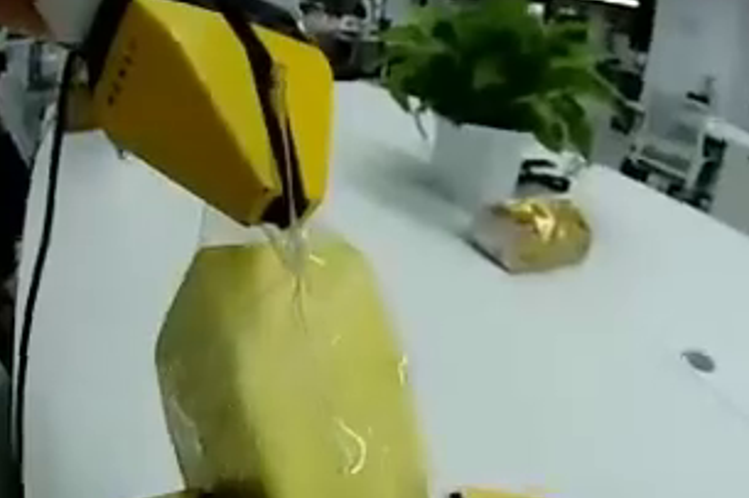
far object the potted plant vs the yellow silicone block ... The potted plant
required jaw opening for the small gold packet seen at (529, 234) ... 3.4 inches
